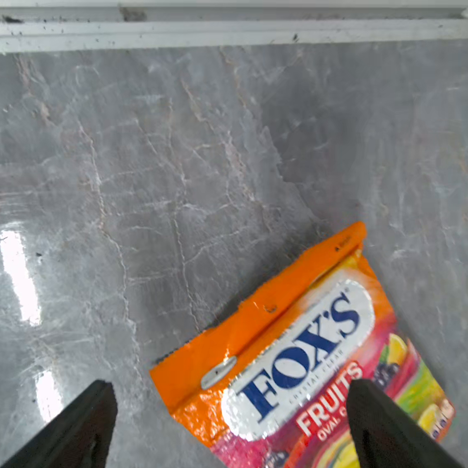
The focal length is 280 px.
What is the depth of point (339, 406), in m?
0.157
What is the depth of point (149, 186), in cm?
14.0
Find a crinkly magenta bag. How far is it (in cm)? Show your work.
Pixel: (254, 385)
Edges: (220, 458), (395, 328)
Apparent size = √((395 - 220)² + (458 - 328)²) = 218 px
Real size ≈ 12.0 cm
Depth = focal length · real size / apparent size = 280 · 12.0 / 218 = 15.4 cm
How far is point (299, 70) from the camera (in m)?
0.155
